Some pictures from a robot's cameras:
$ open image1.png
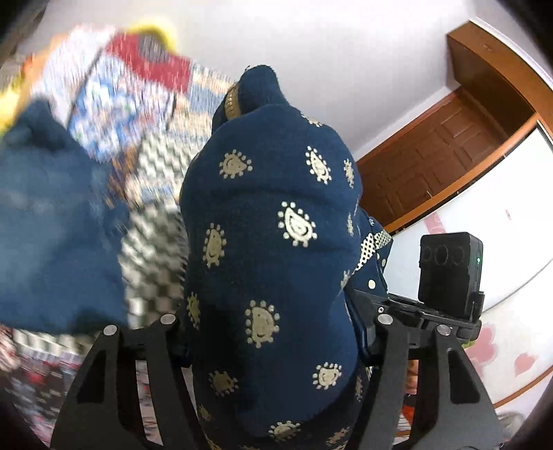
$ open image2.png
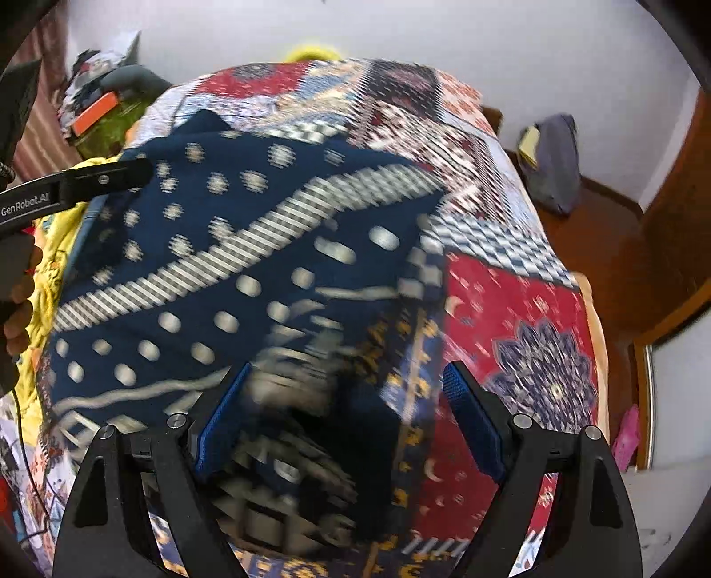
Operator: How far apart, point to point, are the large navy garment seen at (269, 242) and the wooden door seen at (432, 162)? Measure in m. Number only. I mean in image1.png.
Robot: 2.11
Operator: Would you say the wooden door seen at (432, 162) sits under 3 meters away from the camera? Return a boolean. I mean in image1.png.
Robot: true
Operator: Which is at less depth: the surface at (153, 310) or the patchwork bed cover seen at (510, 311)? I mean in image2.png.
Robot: surface at (153, 310)
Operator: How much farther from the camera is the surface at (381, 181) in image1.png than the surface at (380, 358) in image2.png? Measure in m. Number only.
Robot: 1.72
